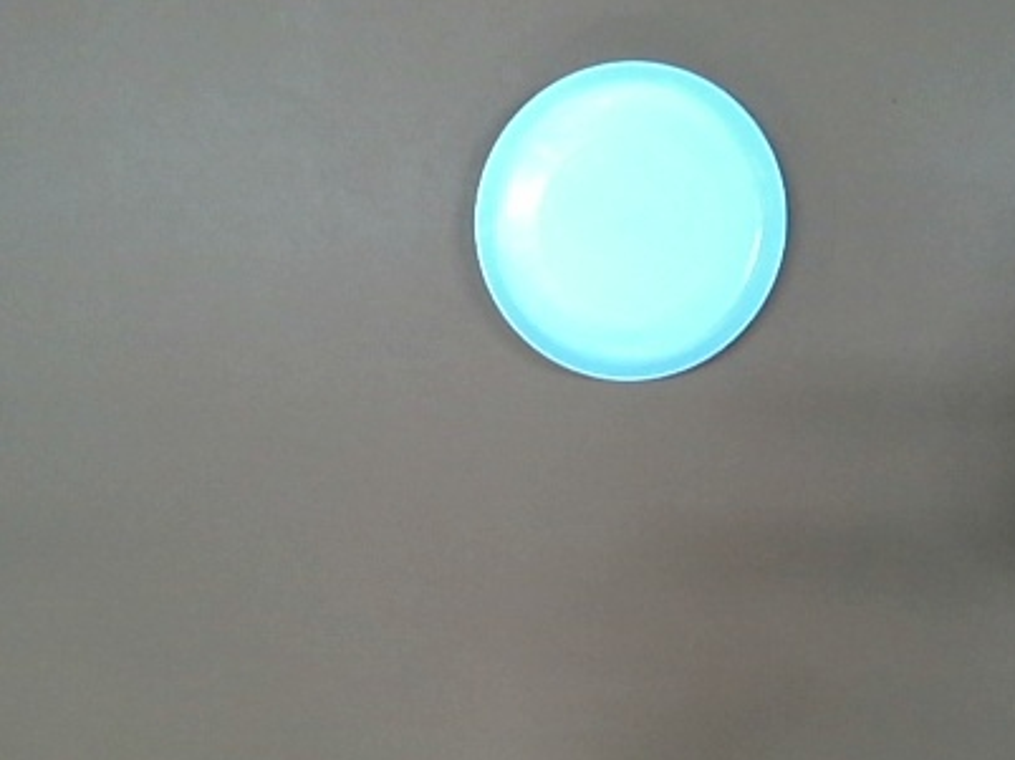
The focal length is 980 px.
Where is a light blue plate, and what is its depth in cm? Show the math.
Position in the image: (632, 198)
Opposite edges: (519, 332), (742, 109)
Span in pixels = sqrt((742 - 519)**2 + (332 - 109)**2) = 315 px
Real span ~ 18.5 cm
Distance = focal length * real span / span in pixels = 980 * 18.5 / 315 = 57.6 cm
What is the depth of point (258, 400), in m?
0.632
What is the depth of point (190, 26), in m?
0.587
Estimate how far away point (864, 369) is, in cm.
61.0
